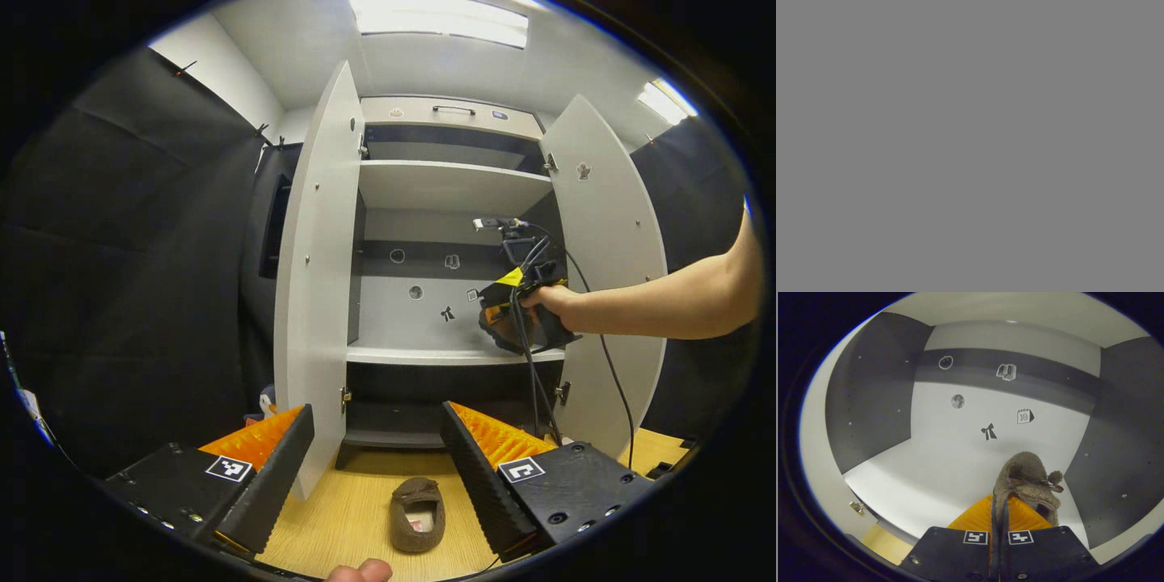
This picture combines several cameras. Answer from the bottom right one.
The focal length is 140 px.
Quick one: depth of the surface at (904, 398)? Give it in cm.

33.9 cm

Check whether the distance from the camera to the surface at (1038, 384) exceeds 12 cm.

yes

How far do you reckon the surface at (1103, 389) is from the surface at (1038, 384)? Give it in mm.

157 mm

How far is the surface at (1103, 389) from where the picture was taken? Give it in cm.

15.8 cm

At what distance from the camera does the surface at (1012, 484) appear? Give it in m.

0.135 m

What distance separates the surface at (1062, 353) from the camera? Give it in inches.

7.5 in

